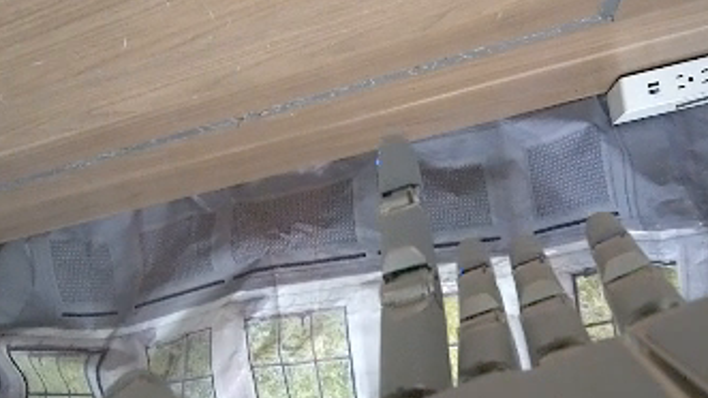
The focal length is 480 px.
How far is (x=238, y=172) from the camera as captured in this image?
2.500 ft

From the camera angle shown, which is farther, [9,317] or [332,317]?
[9,317]

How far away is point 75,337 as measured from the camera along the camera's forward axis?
2.920 ft

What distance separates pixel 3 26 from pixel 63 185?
14.91 inches

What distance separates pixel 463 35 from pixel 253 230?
46.6cm

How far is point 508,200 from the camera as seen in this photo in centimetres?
68.0

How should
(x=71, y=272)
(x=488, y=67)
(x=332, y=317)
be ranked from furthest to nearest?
(x=71, y=272)
(x=332, y=317)
(x=488, y=67)

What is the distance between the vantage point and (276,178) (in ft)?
2.652

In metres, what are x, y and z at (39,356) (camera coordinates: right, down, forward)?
(-0.549, 0.261, 0.895)

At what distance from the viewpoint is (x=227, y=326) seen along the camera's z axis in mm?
752

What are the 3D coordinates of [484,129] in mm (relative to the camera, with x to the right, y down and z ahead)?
(200, -95, 718)

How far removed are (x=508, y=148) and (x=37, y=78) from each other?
0.551 meters

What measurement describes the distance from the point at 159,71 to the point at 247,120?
0.459 feet

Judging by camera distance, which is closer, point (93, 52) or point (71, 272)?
point (93, 52)

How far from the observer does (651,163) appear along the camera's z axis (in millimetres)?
620

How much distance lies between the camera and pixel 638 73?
588 mm

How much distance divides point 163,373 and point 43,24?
0.600 m

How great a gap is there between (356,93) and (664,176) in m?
0.433

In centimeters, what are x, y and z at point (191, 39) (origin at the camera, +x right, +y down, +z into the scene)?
(-11.2, -10.1, 37.4)

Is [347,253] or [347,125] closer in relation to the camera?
[347,125]

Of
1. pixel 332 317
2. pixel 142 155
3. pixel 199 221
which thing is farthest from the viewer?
pixel 199 221

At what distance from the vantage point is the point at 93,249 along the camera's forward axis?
2.997 feet

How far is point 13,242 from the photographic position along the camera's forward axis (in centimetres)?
96.1
